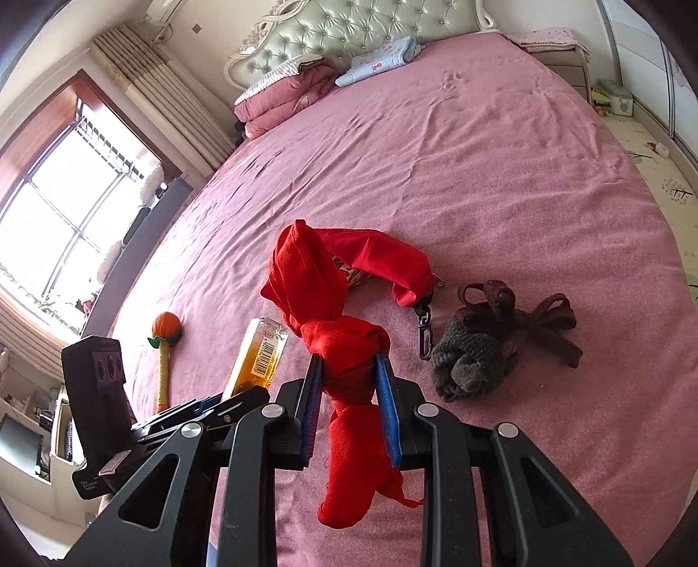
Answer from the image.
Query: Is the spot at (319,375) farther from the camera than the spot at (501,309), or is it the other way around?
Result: The spot at (501,309)
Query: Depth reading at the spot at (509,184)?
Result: 263 millimeters
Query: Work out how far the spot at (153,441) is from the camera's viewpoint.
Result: 122 millimeters
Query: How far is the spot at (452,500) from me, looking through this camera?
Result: 42 millimeters
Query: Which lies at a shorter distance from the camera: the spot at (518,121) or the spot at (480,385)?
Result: The spot at (480,385)
